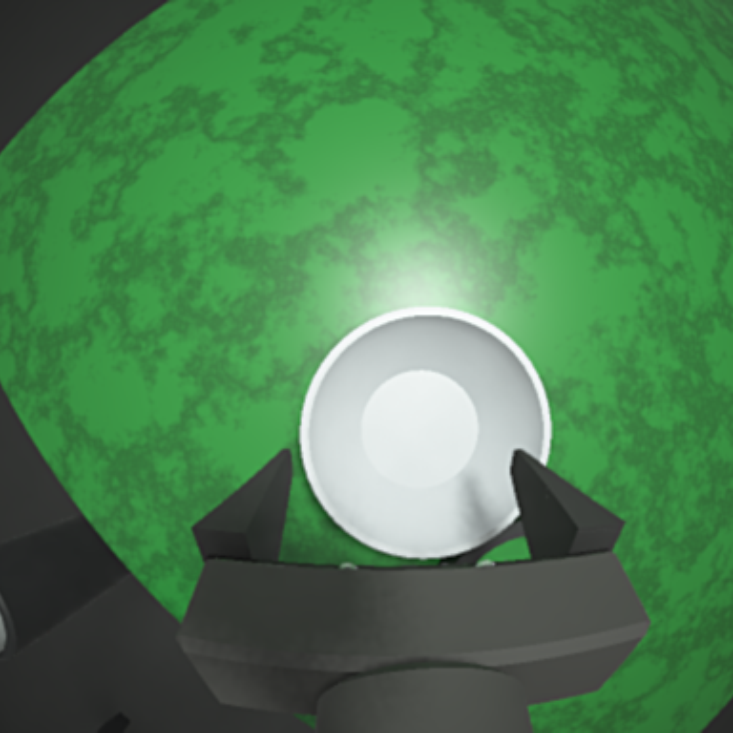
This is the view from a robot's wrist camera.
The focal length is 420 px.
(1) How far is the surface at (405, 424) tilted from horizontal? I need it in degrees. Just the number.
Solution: 0
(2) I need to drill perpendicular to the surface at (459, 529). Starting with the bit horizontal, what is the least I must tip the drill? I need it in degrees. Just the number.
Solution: 26
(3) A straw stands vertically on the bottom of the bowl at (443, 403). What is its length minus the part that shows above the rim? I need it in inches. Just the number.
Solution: 1.4
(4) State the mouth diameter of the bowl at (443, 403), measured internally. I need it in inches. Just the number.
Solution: 4.2
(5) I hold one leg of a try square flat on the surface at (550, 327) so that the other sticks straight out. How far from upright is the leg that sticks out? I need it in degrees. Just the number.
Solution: 0
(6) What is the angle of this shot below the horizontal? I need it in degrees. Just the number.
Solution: 85
